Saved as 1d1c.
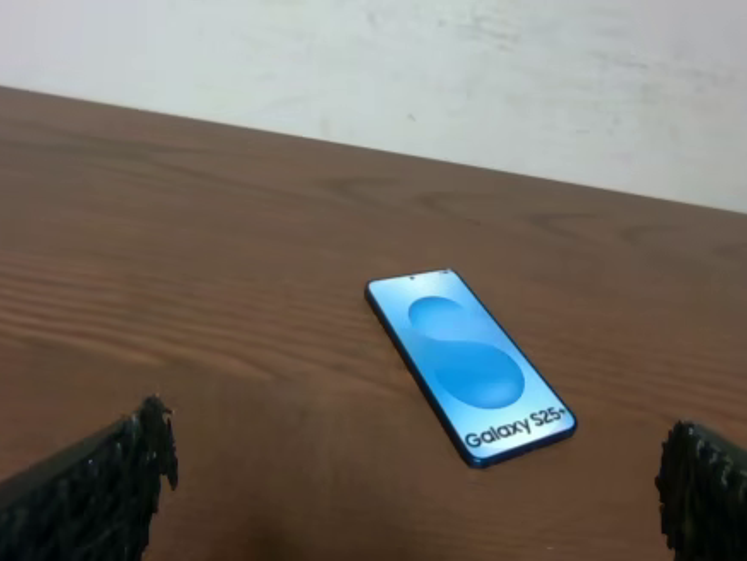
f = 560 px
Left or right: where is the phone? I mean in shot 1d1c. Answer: Right
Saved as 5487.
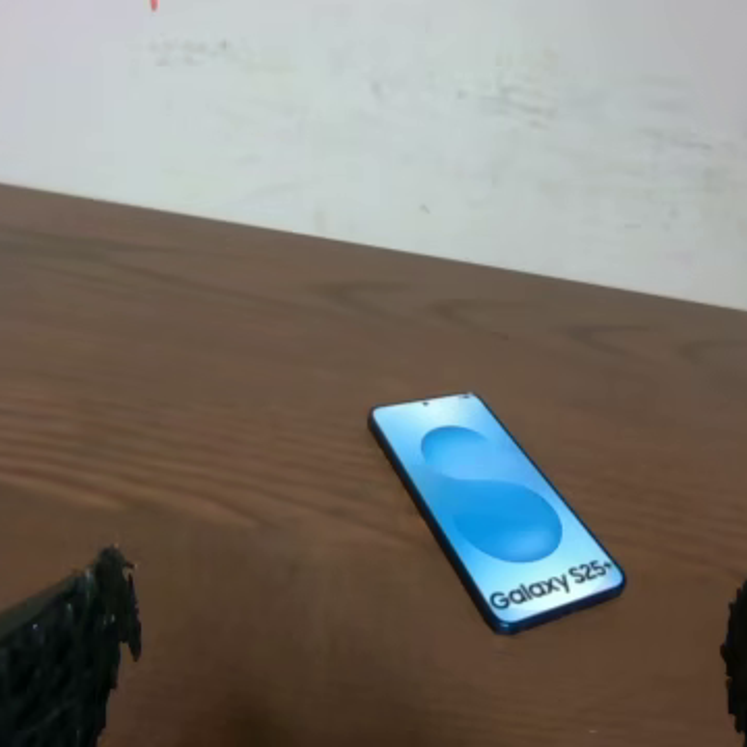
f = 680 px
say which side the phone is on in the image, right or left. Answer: Right
